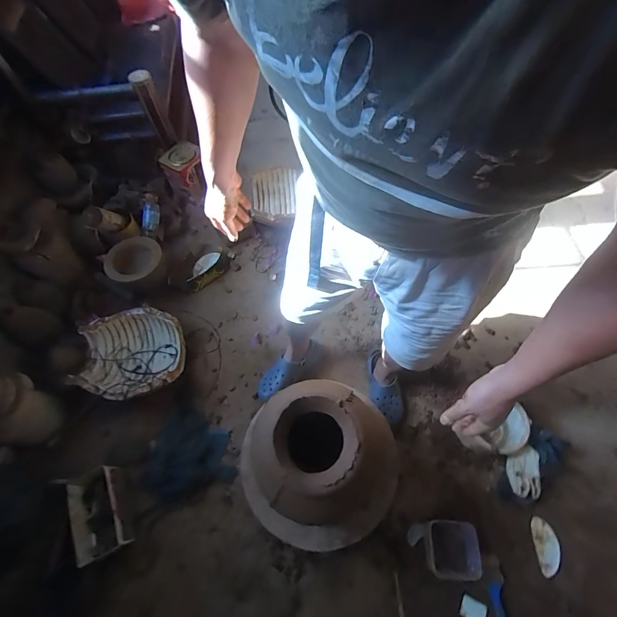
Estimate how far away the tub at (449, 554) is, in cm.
95.7
